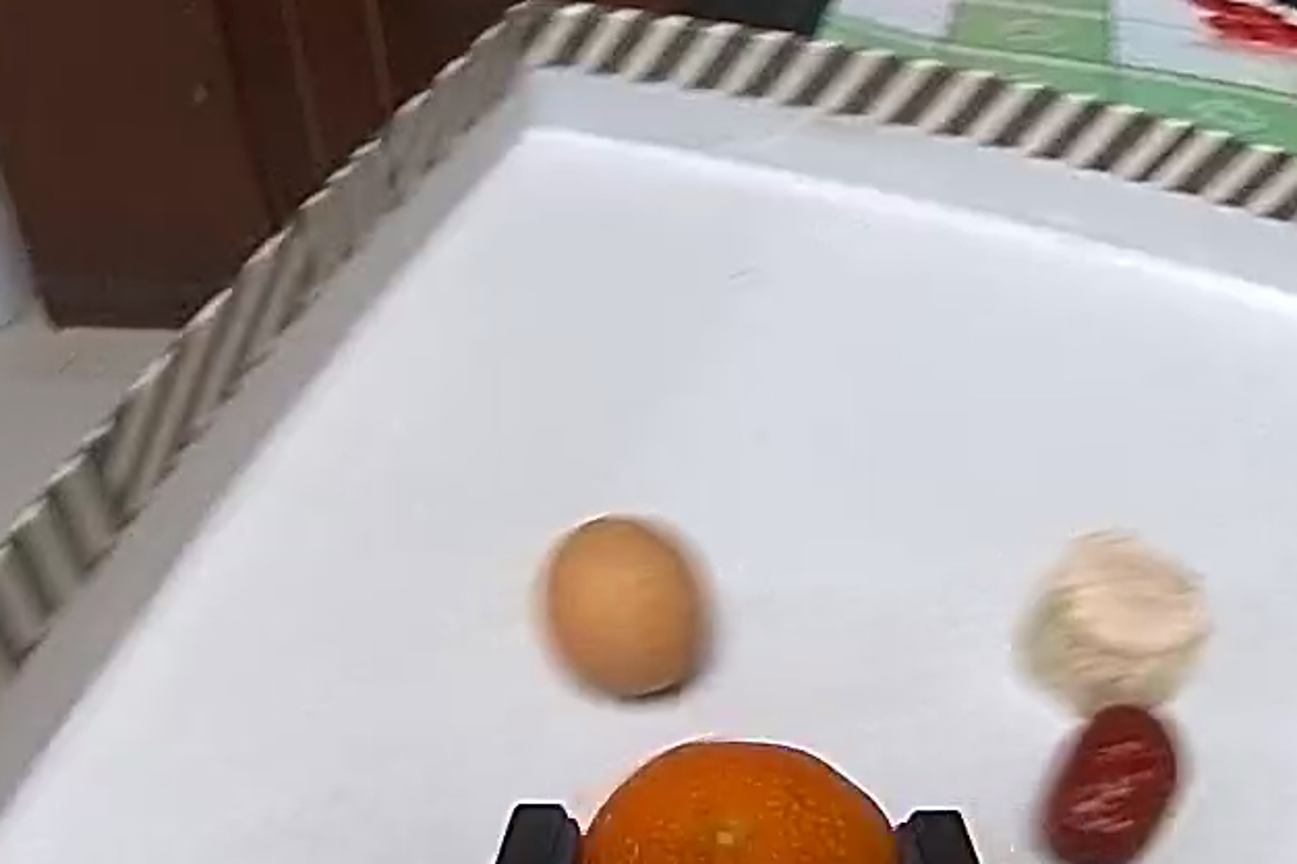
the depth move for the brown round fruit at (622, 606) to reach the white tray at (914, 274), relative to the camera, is farther
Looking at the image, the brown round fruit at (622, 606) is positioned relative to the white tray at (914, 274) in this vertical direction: down.
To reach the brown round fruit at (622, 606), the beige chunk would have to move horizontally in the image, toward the left.
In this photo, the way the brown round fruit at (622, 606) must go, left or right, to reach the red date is right.
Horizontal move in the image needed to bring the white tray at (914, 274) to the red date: right.
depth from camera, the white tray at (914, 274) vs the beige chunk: farther
